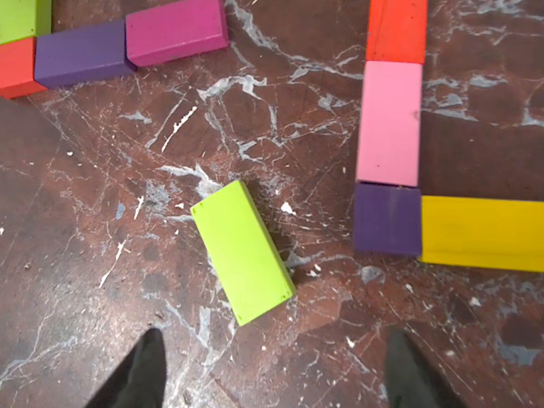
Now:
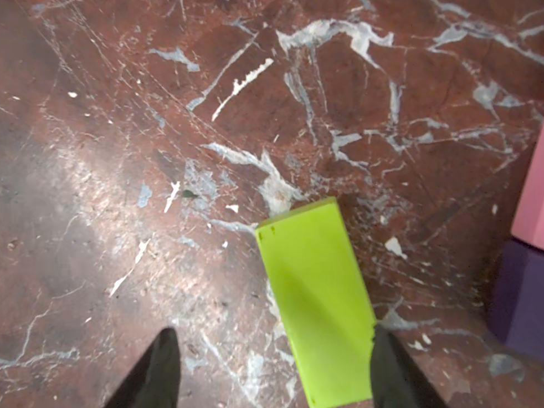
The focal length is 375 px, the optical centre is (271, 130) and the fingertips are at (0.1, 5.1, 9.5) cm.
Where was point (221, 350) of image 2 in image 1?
[180, 310]
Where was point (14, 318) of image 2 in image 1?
[28, 324]
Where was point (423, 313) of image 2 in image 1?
[312, 249]
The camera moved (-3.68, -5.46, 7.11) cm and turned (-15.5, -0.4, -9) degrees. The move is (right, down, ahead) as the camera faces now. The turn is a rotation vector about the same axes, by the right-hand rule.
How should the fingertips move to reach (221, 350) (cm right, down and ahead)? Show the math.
Match in image 1: (180, 310)
Lens distortion: small
Corrected for the turn = (180, 310) rotated by (15.5, 0.4, 9) degrees = (173, 183)
Shift in y = 183 - 350 = -167 px
Pixels from centre = 183 - 130 = 53 px
Depth = (focal length * move down - pixels from centre * move ahead) / shift = (375 * (-5.46) - 53 * 7.11) / (-167) = (-2047.5 - 376.83) / (-167) = -2424.33 / (-167) = 14.5 cm
Right of the camera: about -2.0 cm
Down from the camera: about 7.9 cm
Offset = (right, down, depth) - fingertips = (-2.0, 7.9, 14.5) - (0.1, 5.1, 9.5) = (-2.1, 2.8, 5.0) cm
Between the fingers? no
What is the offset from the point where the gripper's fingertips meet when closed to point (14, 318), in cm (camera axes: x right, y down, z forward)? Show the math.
Match in image 1: (28, 324)
Lens distortion: small
Corrected for the turn = (28, 324) rotated by (15.5, 0.4, 9) degrees = (34, 173)
Shift in y = 173 - 318 = -145 px
Pixels from centre = 173 - 130 = 43 px
Depth = (focal length * move down - pixels from centre * move ahead) / shift = (375 * (-5.46) - 43 * 7.11) / (-145) = (-2047.5 - 305.73) / (-145) = -2353.23 / (-145) = 16.2 cm
Right of the camera: about -11.1 cm
Down from the camera: about 7.7 cm
Offset = (right, down, depth) - fingertips = (-11.1, 7.7, 16.2) - (0.1, 5.1, 9.5) = (-11.2, 2.6, 6.7) cm
Between the fingers? no
